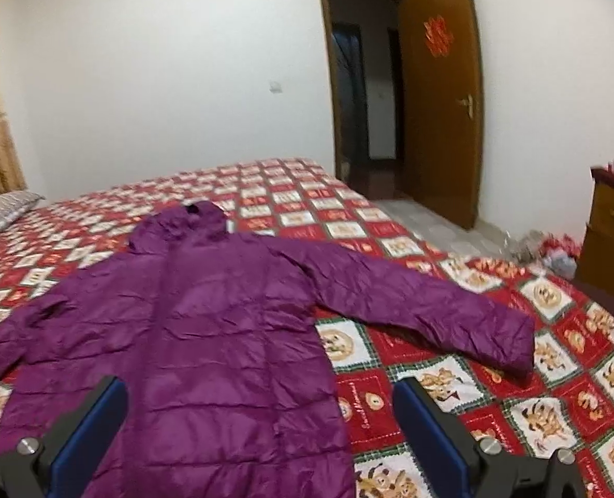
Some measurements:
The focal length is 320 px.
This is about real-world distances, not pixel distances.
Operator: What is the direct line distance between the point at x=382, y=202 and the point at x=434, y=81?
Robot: roughly 1.26 metres
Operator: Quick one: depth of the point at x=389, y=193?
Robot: roughly 3.34 metres
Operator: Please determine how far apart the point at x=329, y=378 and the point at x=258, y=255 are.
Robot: roughly 0.28 metres
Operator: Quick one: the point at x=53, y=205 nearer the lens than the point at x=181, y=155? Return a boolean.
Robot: true
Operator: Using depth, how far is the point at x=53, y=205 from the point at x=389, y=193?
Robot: roughly 3.04 metres
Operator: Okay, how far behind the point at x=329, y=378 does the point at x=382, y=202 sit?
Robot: roughly 2.67 metres
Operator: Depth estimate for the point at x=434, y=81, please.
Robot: roughly 2.20 metres
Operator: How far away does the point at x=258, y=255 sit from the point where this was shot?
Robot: roughly 0.54 metres
